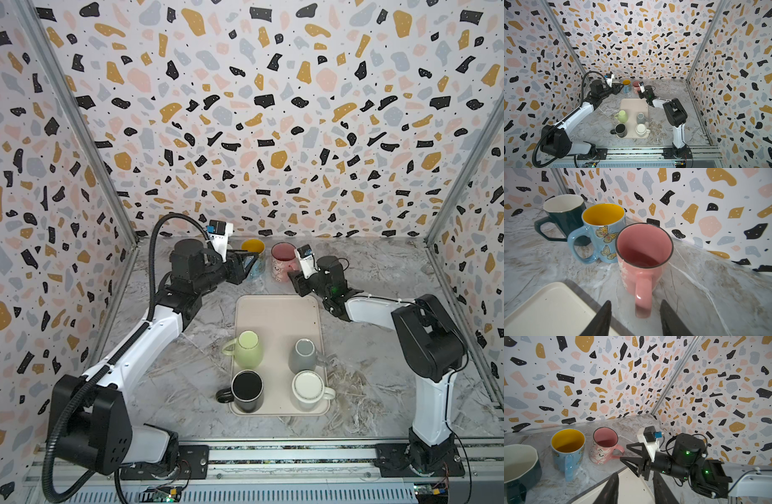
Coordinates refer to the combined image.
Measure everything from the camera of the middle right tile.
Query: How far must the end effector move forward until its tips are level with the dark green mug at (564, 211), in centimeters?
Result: Approx. 14.8 cm
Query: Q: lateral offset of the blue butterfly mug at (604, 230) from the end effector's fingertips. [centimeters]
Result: 5.5 cm left
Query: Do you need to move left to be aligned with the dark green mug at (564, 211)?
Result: Yes
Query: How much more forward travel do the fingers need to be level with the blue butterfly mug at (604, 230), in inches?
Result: Approx. 4.2 in
